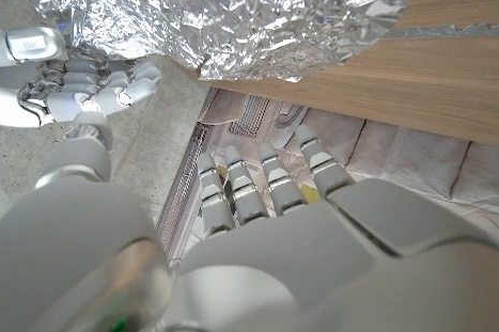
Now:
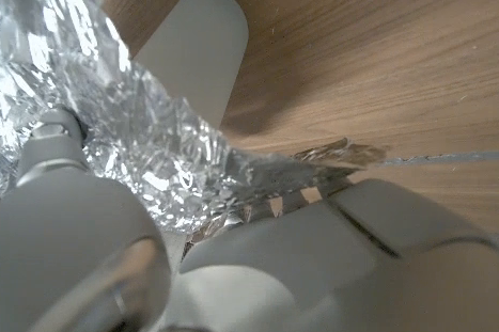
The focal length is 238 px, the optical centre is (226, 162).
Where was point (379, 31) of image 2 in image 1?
out of view
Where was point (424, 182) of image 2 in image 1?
[471, 68]
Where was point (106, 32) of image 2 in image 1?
out of view
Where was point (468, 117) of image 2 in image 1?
out of view
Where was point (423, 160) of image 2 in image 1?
[484, 31]
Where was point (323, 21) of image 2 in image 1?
out of view
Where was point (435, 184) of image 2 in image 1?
[482, 72]
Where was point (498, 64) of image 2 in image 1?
out of view
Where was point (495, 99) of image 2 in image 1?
out of view
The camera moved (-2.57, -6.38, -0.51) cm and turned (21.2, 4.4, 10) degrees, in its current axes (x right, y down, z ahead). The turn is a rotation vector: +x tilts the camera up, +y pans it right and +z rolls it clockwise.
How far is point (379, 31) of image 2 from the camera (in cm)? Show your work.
In image 1: out of view, so can't triangulate
Depth ≈ 19.1 cm
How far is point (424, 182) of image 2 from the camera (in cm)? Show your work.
In image 1: (471, 68)
Lens distortion: small, but non-square pixels can throw off triangulation
Depth ≈ 35.0 cm
